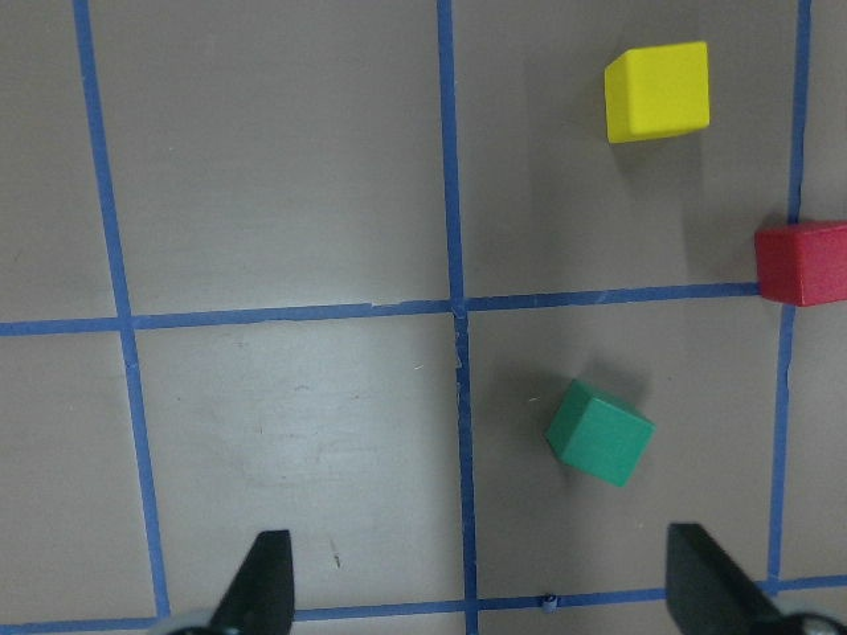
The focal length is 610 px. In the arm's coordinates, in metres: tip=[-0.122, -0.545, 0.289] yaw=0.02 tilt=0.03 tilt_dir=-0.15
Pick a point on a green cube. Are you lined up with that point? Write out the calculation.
Green cube: pixel (598, 435)
Where the gripper would land: (436, 352)
Error right in the image ≈ 0.106 m
Error up in the image ≈ -0.051 m
Image right, in the arm's axes = (cos(yaw), sin(yaw)) = (cos(0.02), sin(0.02)) = (1.000, 0.020)
Image up, in the arm's axes = (-sin(yaw), cos(yaw)) = (-0.020, 1.000)
Move = error right × image right + error up × image up = 0.106 × (1.000, 0.020) + (-0.051) × (-0.020, 1.000) = (0.107, -0.049) m
New position = tip + move = (-0.122, -0.545) + (0.107, -0.049) = (-0.015, -0.594) m
Length of the move = √(0.107² + (-0.049)²) = 0.118 m
Lined up (within 0.02 m)? 0.118 ≥ 0.02, so no
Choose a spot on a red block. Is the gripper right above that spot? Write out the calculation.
Red block: pixel (801, 258)
Where the gripper would land: (436, 352)
Error right in the image ≈ 0.235 m
Error up in the image ≈ 0.064 m
Image right, in the arm's axes = (cos(yaw), sin(yaw)) = (cos(0.02), sin(0.02)) = (1.000, 0.020)
Image up, in the arm's axes = (-sin(yaw), cos(yaw)) = (-0.020, 1.000)
Move = error right × image right + error up × image up = 0.235 × (1.000, 0.020) + 0.064 × (-0.020, 1.000) = (0.234, 0.069) m
New position = tip + move = (-0.122, -0.545) + (0.234, 0.069) = (0.112, -0.476) m
Length of the move = √(0.234² + 0.069²) = 0.244 m
Lined up (within 0.02 m)? 0.244 ≥ 0.02, so no
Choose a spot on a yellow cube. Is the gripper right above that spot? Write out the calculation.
Yellow cube: pixel (657, 85)
Where the gripper would land: (436, 352)
Error right in the image ≈ 0.136 m
Error up in the image ≈ 0.171 m
Image right, in the arm's axes = (cos(yaw), sin(yaw)) = (cos(0.02), sin(0.02)) = (1.000, 0.020)
Image up, in the arm's axes = (-sin(yaw), cos(yaw)) = (-0.020, 1.000)
Move = error right × image right + error up × image up = 0.136 × (1.000, 0.020) + 0.171 × (-0.020, 1.000) = (0.133, 0.174) m
New position = tip + move = (-0.122, -0.545) + (0.133, 0.174) = (0.011, -0.371) m
Length of the move = √(0.133² + 0.174²) = 0.219 m
Lined up (within 0.02 m)? 0.219 ≥ 0.02, so no
